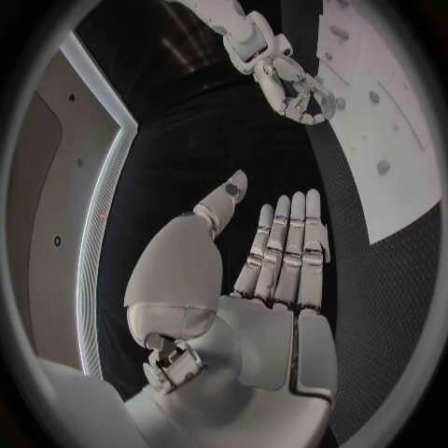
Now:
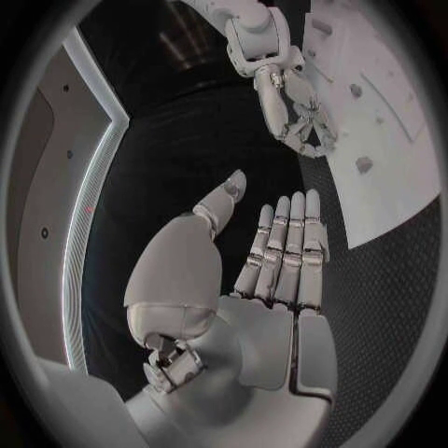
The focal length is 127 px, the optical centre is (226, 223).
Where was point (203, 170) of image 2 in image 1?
[217, 172]
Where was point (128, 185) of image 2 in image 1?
[140, 190]
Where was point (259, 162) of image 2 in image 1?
[273, 161]
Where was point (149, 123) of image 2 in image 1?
[158, 128]
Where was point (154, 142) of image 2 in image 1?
[164, 146]
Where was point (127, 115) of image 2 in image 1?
[135, 121]
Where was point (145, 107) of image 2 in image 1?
[152, 113]
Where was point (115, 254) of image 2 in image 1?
[129, 259]
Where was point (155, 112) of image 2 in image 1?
[163, 117]
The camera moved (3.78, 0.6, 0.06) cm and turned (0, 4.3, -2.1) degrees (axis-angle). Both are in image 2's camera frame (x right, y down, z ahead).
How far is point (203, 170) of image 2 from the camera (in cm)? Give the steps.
Match in image 1: (217, 172)
Lens distortion: too large to triangulate
Depth by eye ≈ 79.8 cm
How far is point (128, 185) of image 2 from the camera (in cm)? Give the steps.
Match in image 1: (140, 190)
Lens distortion: too large to triangulate
Depth by eye ≈ 91.5 cm
